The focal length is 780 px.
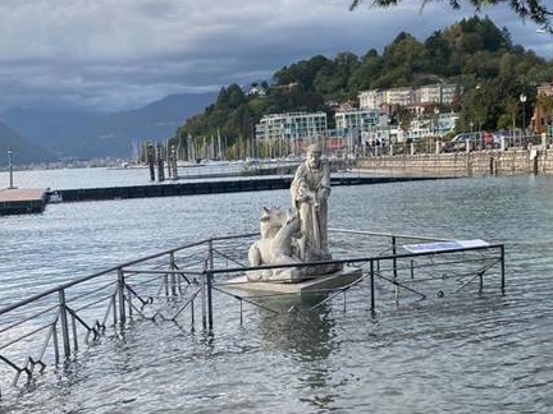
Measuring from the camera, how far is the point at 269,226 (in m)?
17.7

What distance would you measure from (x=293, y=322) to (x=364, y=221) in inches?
1095

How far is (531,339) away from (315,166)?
652 centimetres

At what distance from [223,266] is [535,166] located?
57.4 m

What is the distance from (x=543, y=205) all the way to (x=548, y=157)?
33711mm

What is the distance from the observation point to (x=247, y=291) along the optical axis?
57.3 ft

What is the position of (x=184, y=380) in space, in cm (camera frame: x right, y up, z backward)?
(-137, -259, -1167)

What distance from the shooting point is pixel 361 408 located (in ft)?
32.3

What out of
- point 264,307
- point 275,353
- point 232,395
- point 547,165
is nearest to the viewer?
point 232,395

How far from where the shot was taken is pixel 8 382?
12.7 meters

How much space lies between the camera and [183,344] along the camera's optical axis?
46.1ft

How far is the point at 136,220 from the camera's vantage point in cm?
5452

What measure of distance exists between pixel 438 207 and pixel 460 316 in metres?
32.7

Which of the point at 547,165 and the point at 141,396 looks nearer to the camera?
the point at 141,396

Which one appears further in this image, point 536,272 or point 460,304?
point 536,272

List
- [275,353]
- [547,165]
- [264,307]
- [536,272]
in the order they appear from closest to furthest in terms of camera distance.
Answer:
1. [275,353]
2. [264,307]
3. [536,272]
4. [547,165]

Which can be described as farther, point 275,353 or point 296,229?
point 296,229

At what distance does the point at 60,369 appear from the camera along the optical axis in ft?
42.3

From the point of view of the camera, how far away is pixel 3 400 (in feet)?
37.5

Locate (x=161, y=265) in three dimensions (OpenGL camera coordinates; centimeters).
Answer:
(-382, -194, -2608)

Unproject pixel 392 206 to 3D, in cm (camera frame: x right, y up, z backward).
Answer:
(772, 4, -5224)

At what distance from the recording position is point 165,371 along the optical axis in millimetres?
12251

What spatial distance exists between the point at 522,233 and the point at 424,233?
4215 mm
